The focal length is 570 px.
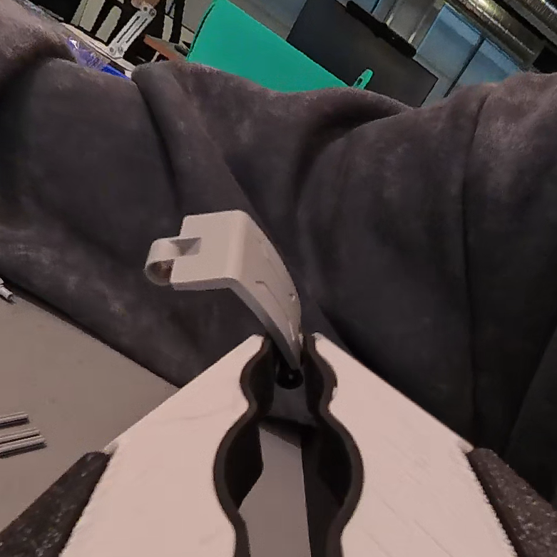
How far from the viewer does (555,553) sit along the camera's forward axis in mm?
70

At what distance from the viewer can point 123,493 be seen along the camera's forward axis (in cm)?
8.2

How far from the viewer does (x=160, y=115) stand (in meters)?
0.389

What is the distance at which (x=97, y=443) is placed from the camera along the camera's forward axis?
0.916 ft

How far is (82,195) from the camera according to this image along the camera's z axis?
15.25 inches

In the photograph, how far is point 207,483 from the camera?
8.4 centimetres

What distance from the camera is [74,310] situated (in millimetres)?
373

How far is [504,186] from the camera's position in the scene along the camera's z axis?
13.15 inches

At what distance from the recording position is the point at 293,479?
338mm
